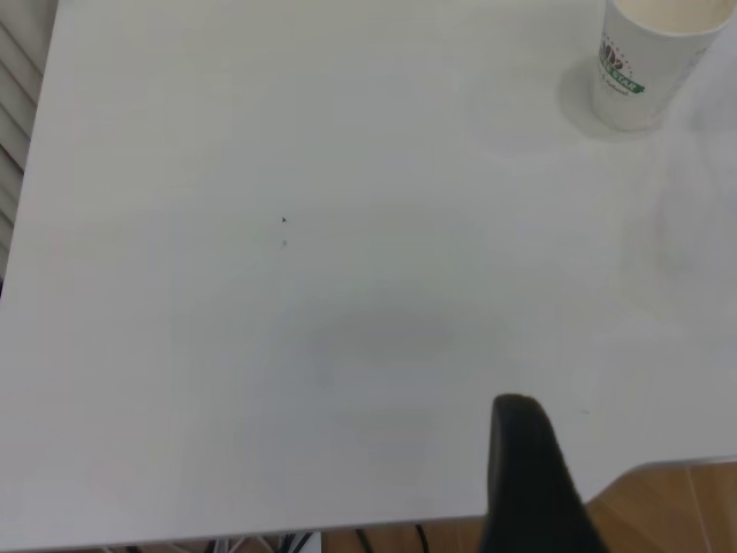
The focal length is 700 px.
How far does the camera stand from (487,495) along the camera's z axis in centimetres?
9.1

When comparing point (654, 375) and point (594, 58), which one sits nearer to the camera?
point (654, 375)

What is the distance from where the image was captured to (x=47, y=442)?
0.50 meters

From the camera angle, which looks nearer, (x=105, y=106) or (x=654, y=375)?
(x=654, y=375)

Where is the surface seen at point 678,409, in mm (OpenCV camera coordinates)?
(204, 84, 480)

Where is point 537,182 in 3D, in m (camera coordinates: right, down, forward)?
(0.128, -0.082, 0.564)

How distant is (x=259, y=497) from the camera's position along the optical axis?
474mm

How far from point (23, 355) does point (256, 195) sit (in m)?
0.21

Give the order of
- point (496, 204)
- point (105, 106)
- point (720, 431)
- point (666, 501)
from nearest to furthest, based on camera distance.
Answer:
1. point (720, 431)
2. point (496, 204)
3. point (105, 106)
4. point (666, 501)

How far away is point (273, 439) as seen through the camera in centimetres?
49.0

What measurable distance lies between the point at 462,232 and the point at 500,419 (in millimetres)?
442

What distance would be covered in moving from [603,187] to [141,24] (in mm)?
444

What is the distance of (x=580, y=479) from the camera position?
46.6 centimetres

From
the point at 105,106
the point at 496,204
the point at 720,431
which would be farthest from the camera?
the point at 105,106

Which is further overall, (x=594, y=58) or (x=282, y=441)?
(x=594, y=58)

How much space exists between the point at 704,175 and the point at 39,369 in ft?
1.72

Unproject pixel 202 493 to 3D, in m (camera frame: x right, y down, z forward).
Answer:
(-0.117, 0.141, 0.478)

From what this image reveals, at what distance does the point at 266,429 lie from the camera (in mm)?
493

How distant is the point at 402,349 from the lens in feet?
1.68

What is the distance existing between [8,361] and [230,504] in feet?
0.67

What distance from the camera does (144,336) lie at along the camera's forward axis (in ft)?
1.73

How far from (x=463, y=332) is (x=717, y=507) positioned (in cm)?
108.6

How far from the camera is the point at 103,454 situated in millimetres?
493
